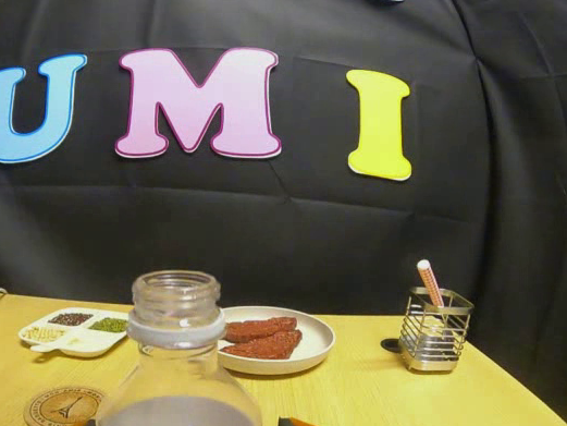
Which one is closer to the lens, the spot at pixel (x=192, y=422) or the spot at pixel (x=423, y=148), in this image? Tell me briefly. The closer one is the spot at pixel (x=192, y=422).
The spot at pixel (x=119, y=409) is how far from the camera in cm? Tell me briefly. Estimated at 9.6cm.
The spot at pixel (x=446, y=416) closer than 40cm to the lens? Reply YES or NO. YES
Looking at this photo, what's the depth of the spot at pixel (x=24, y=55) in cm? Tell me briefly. Around 63.9cm.
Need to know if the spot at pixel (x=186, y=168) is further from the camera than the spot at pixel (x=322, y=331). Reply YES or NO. YES
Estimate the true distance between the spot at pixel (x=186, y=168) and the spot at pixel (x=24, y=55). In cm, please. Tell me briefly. Straight line: 56.6cm.
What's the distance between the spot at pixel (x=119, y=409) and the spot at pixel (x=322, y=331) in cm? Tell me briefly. About 38.4cm.
